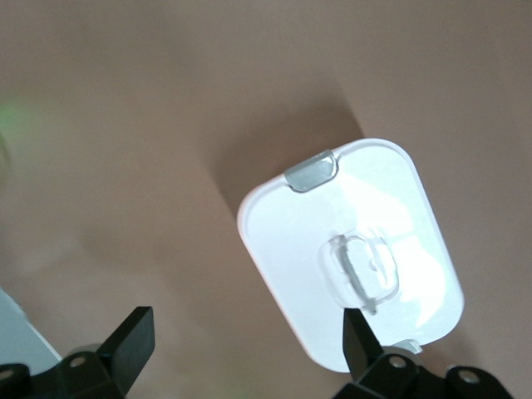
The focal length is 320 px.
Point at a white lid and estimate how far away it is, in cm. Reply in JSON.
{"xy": [341, 233], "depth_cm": 43.0}
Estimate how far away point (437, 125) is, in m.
0.53
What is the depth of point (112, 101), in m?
0.54
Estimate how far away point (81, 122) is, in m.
0.55
